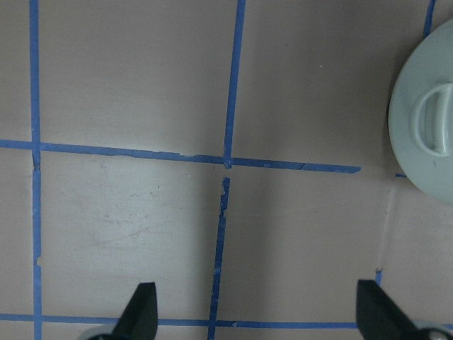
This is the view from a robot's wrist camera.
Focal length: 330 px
Give the horizontal offset in the image from the fingertips to the lid. I need it in cm. Positive means left.
=> -18.2
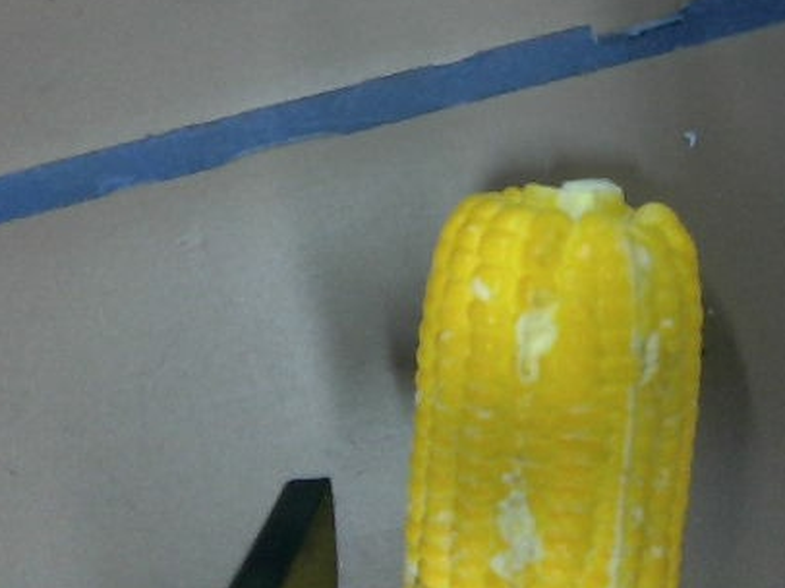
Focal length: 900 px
Give the horizontal offset in the image from the fingertips to the corn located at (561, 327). I need it in cm. Count left as positive.
=> 0.6
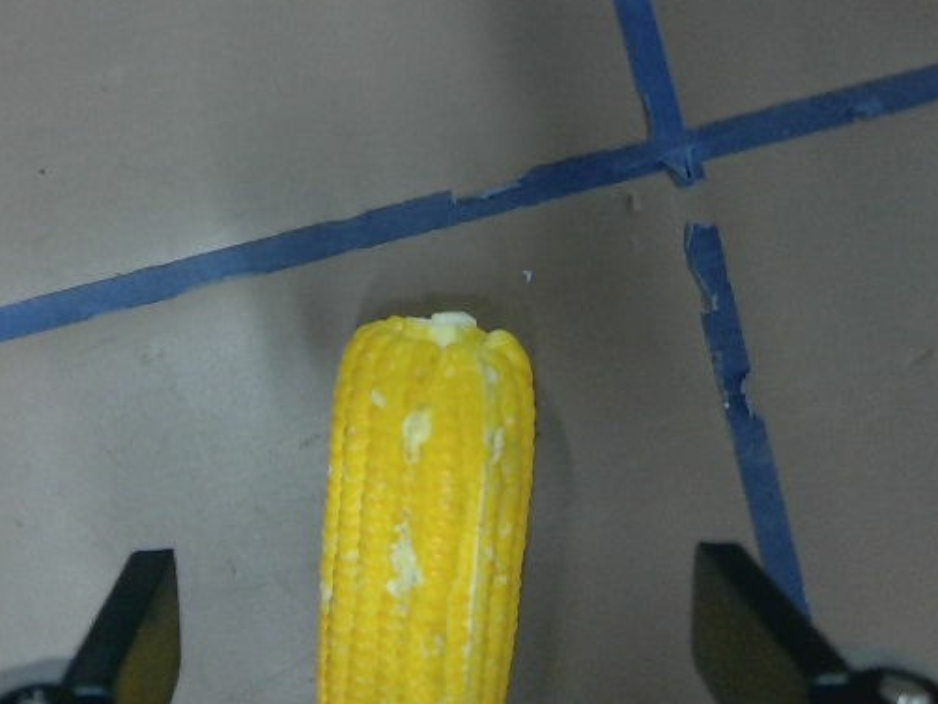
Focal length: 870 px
Give the horizontal offset in the image from the fingertips to the corn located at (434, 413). I need it in cm. Count left as positive.
=> -0.4
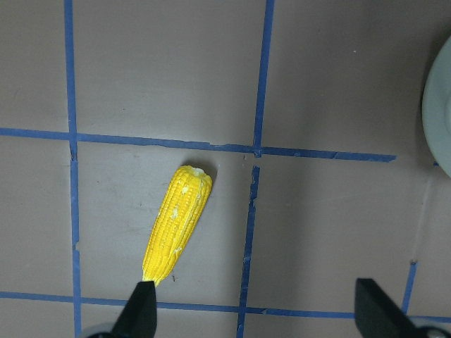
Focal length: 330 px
Give the horizontal offset in the image from the fingertips to the corn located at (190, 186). I need it in cm. Positive means left.
=> 5.8
